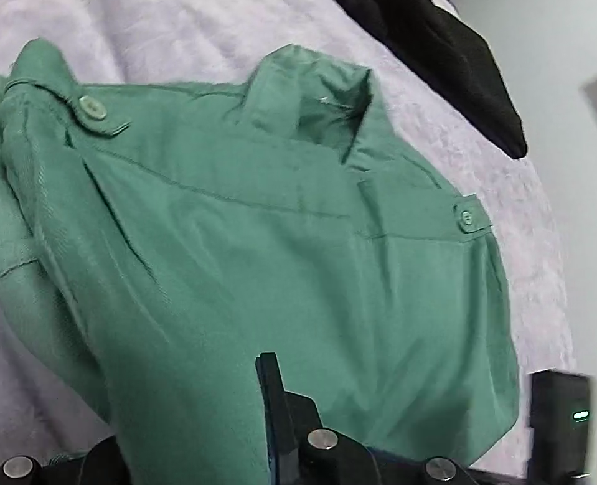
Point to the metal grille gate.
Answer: I don't see the metal grille gate anywhere in the frame.
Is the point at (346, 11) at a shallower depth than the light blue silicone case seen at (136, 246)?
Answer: I'd need a view that shows the light blue silicone case, and this one doesn't.
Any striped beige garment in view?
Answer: No.
